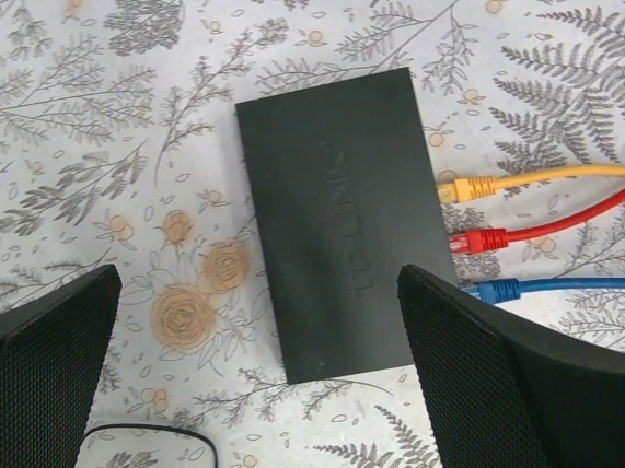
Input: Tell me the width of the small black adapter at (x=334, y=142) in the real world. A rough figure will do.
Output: about 10 cm
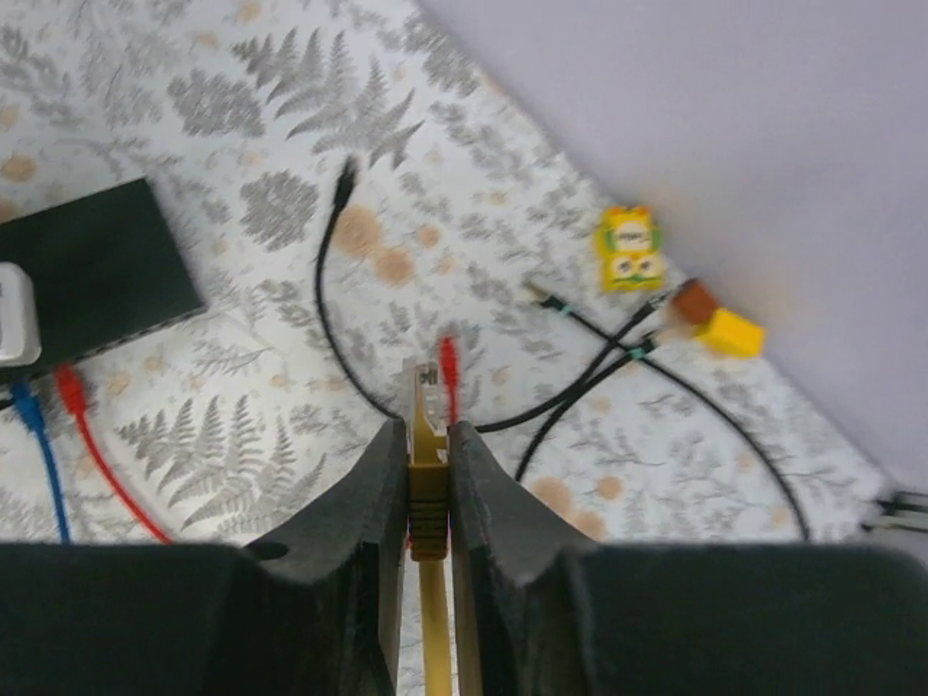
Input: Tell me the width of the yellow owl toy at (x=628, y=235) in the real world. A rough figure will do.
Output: about 6 cm
